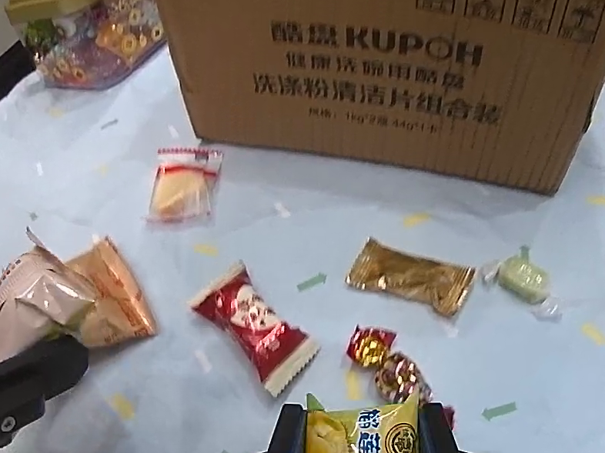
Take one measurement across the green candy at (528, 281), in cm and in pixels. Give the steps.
True span ≈ 2.9 cm
Edge pixels: (500, 263), (548, 294)
Span in the image = √((548 − 500)² + (294 − 263)²) = 57 px
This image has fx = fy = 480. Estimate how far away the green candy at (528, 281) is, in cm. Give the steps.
Distance from the camera = focal length × true span / span in the image = 480 × 2.9 / 57 = 24.4 cm
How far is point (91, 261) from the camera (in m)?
0.224
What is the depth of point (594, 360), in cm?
21.4
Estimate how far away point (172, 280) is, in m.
0.241
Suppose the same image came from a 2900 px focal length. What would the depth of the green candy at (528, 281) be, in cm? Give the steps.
Distance from the camera = focal length × true span / span in the image = 2900 × 2.9 / 57 = 147.5 cm
